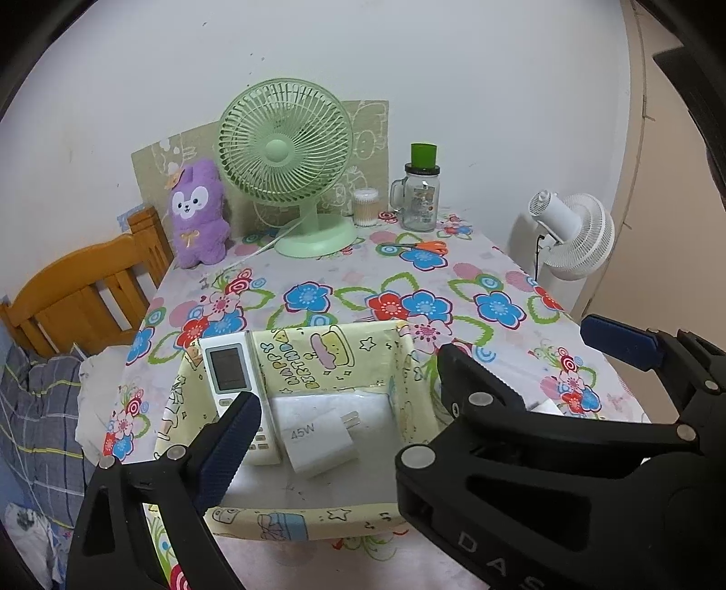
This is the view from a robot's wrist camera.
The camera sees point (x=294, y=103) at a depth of twenty-nine centimetres.
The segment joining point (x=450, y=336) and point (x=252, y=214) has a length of fifty-one centimetres.
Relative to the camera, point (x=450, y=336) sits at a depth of thirty-five centimetres.
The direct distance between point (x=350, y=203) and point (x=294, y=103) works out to thirty-five centimetres.
